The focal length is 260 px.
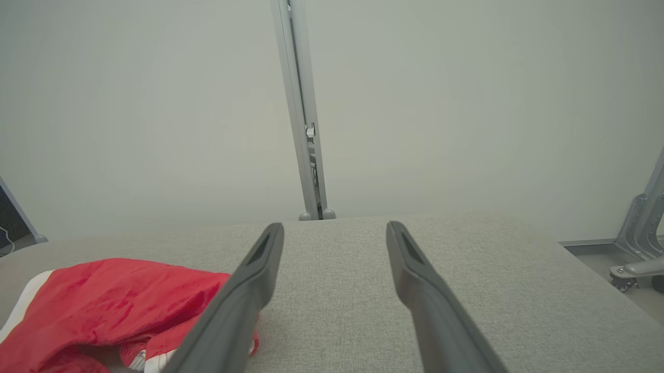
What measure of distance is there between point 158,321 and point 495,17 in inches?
31.99

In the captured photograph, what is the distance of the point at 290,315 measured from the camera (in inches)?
10.72

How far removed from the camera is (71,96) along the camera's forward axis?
654 millimetres

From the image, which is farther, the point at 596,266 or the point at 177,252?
the point at 596,266

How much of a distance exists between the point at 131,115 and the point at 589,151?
125.1 centimetres

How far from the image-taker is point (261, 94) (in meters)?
0.651

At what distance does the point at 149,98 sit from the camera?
65.8 centimetres

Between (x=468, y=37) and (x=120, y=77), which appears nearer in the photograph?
(x=468, y=37)

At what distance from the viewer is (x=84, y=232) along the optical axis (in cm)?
84.9

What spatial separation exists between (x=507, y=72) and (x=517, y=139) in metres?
0.174

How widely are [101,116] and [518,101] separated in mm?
1102

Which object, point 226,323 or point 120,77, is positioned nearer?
point 226,323

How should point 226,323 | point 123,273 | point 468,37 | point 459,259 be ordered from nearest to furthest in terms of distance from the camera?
point 226,323 < point 123,273 < point 459,259 < point 468,37

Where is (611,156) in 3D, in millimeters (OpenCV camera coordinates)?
(777, -143, 671)

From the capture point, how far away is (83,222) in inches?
32.74

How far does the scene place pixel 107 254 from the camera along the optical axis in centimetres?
43.3

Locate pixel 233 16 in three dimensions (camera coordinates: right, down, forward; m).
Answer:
(-0.226, -0.443, 0.577)

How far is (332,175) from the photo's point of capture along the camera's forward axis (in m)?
0.751

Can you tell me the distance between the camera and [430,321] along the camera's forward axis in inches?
2.62

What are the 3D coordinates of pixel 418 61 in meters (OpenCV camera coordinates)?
(0.209, -0.353, 0.607)

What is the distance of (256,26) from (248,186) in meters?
0.407

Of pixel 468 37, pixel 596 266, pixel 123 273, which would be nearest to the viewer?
pixel 123 273

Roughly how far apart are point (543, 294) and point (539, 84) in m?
0.591
